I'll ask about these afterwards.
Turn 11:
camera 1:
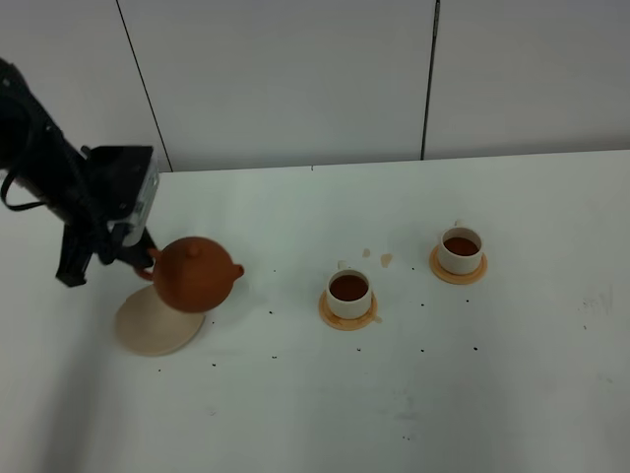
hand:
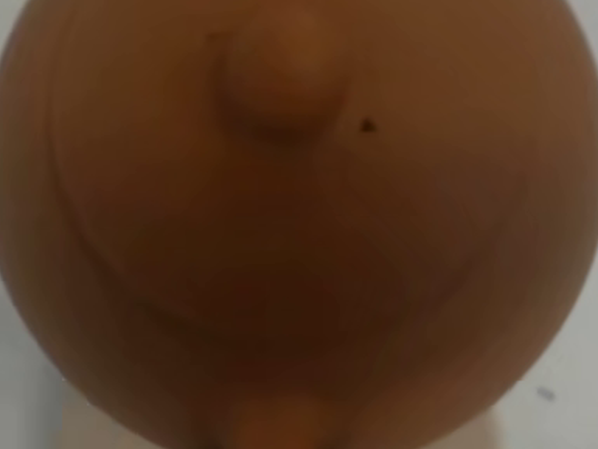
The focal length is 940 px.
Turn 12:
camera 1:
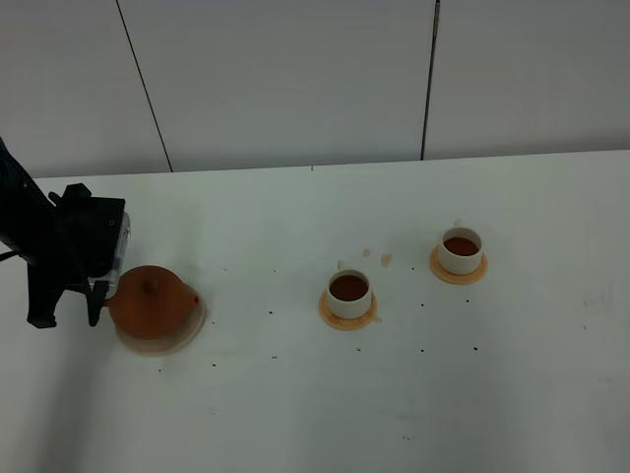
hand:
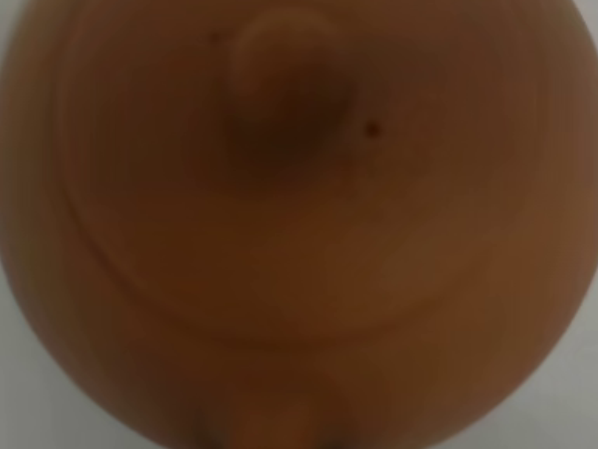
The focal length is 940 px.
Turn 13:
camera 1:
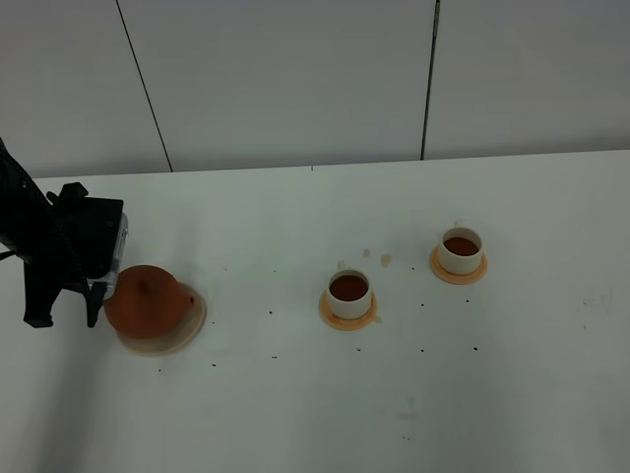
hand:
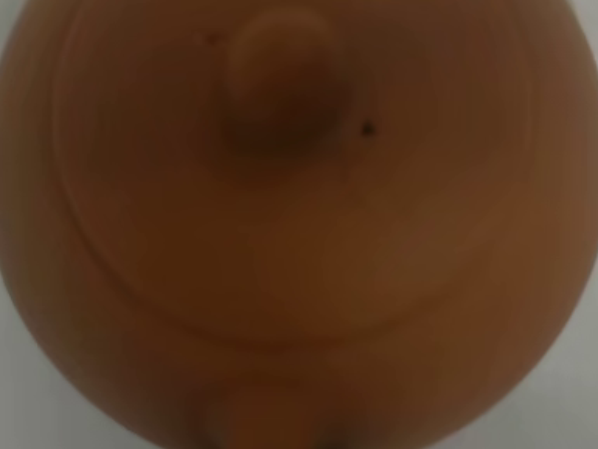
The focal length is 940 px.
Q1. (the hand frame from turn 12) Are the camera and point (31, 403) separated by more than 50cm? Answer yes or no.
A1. no

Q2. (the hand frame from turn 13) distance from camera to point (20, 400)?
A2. 19.0cm

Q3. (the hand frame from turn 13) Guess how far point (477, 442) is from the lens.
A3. 18.4cm

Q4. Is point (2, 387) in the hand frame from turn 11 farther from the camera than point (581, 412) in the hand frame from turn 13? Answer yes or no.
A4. yes

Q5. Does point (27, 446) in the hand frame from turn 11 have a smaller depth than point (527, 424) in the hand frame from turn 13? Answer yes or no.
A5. no

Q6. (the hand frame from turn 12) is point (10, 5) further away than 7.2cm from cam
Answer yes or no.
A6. yes

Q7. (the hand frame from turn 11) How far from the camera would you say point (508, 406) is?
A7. 22.4cm

